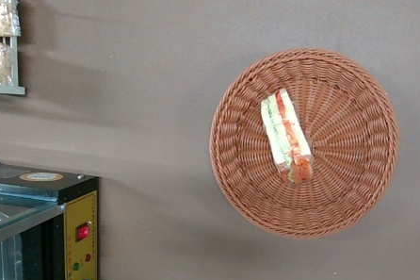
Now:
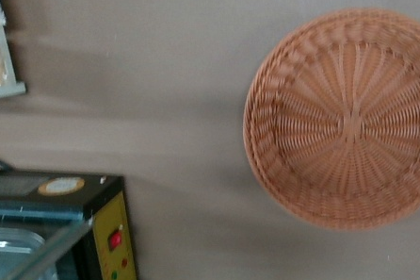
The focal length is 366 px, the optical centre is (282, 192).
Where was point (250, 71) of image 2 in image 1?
[222, 94]
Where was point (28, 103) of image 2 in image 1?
[24, 105]
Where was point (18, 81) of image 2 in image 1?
[20, 85]
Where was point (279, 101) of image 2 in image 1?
[243, 120]
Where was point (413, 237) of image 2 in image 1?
[357, 254]
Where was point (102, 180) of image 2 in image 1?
[79, 177]
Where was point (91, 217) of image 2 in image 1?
[64, 204]
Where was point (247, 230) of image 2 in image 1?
[207, 237]
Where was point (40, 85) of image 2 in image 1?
[38, 90]
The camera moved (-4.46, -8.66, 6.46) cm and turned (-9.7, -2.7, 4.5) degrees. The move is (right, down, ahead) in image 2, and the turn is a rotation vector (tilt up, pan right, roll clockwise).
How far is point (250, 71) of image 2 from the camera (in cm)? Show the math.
Same point in image 1: (222, 94)
Lens distortion: small
Corrected for the turn = (222, 94) rotated by (9.7, 2.7, -4.5) degrees = (226, 30)
Disparity in y = 30 - 71 = -41 px
Pixels from centre = 30 - 192 = -162 px
Depth = (focal length × move down - pixels from centre × move ahead) / disparity = (366 × (-8.66) - (-162) × 6.46) / (-41) = (-3169.56 - (-1046.52)) / (-41) = -2123.04 / (-41) = 51.8 cm
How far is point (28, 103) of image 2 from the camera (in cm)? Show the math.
Same point in image 1: (24, 105)
Lens distortion: small
Corrected for the turn = (24, 105) rotated by (9.7, 2.7, -4.5) degrees = (28, 61)
Disparity in y = 61 - 103 = -42 px
Pixels from centre = 61 - 192 = -131 px
Depth = (focal length × move down - pixels from centre × move ahead) / disparity = (366 × (-8.66) - (-131) × 6.46) / (-42) = (-3169.56 - (-846.26)) / (-42) = -2323.3 / (-42) = 55.3 cm
